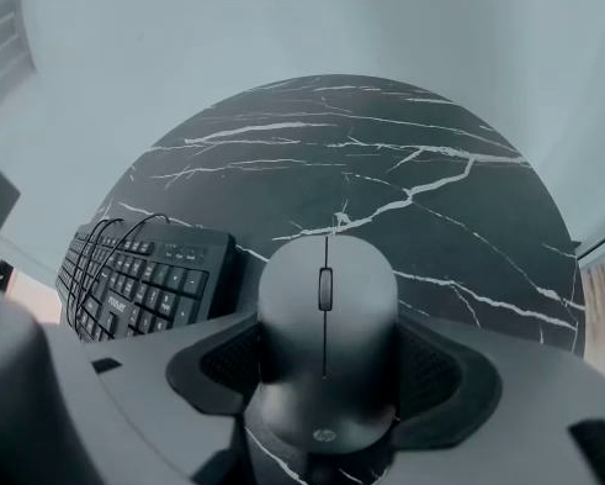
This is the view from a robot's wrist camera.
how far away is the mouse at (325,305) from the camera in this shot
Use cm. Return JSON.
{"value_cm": 7.1}
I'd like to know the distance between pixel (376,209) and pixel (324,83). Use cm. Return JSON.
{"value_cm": 33.8}
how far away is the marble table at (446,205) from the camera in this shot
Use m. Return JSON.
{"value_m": 0.134}
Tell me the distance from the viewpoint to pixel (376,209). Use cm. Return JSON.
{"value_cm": 15.0}
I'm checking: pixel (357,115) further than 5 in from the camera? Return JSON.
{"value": true}
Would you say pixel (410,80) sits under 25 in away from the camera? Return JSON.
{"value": true}
